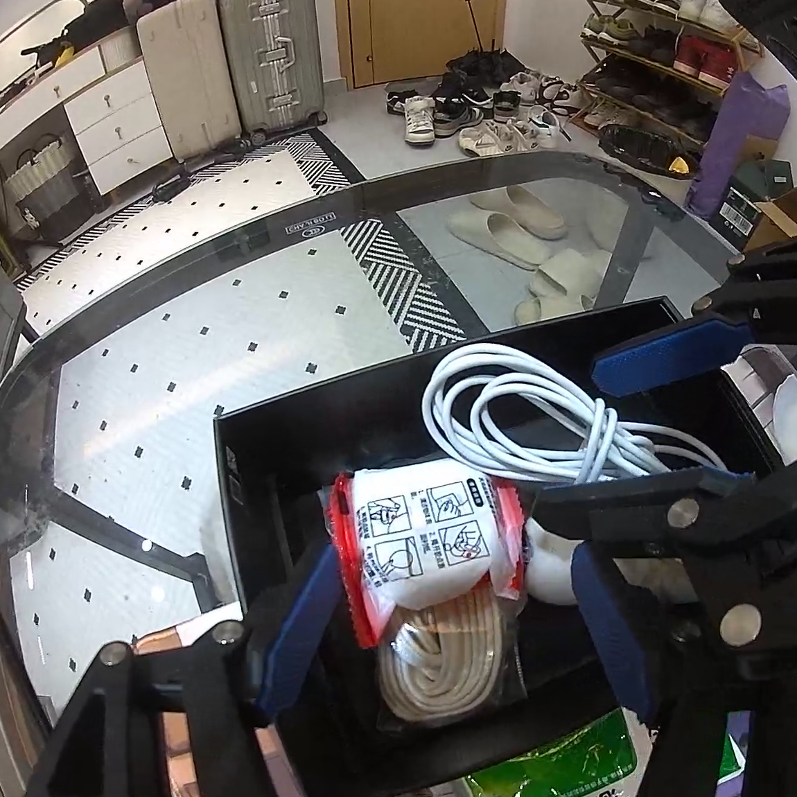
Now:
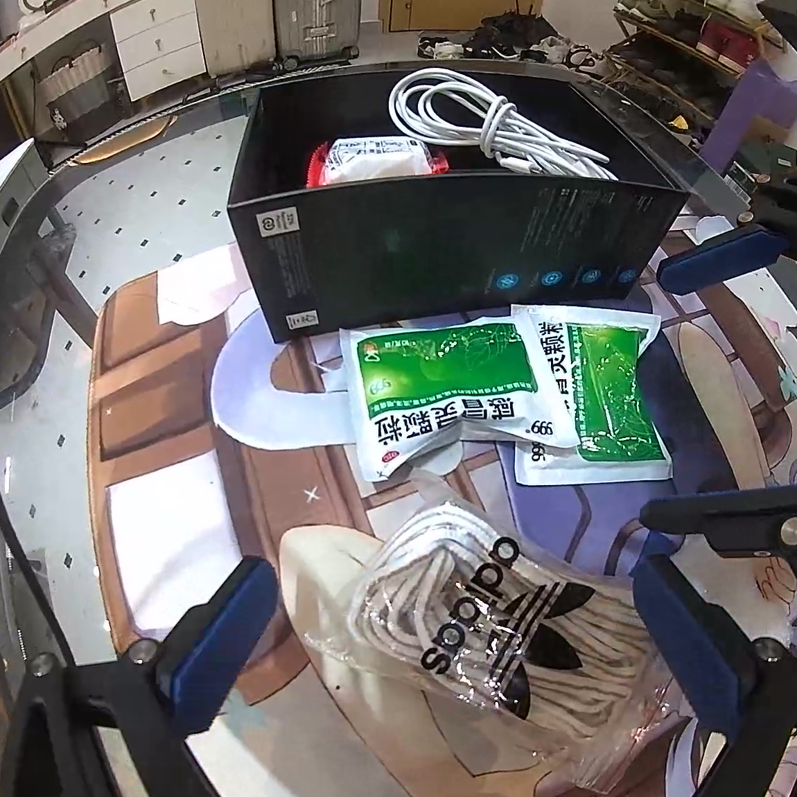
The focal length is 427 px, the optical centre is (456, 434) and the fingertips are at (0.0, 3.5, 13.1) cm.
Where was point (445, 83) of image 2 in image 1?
[507, 375]
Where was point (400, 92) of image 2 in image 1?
[437, 394]
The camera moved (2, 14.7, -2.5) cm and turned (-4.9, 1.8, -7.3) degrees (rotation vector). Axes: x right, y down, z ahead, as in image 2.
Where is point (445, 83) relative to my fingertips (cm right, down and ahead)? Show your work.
In image 1: (507, 375)
Lens distortion: too large to triangulate
Estimated depth ≈ 15.8 cm
Right of the camera ≈ -0.5 cm
Down from the camera ≈ -17.4 cm
Offset = (right, down, depth) - fingertips = (-0.5, -17.4, 15.8) - (0.0, 3.5, 13.1) = (-0.5, -20.9, 2.7) cm
Between the fingers? no
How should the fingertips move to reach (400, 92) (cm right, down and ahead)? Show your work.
In image 1: (437, 394)
Lens distortion: too large to triangulate
Estimated depth ≈ 16.3 cm
Right of the camera ≈ -2.9 cm
Down from the camera ≈ -17.3 cm
Offset = (right, down, depth) - fingertips = (-2.9, -17.3, 16.3) - (0.0, 3.5, 13.1) = (-2.9, -20.8, 3.2) cm
Between the fingers? no
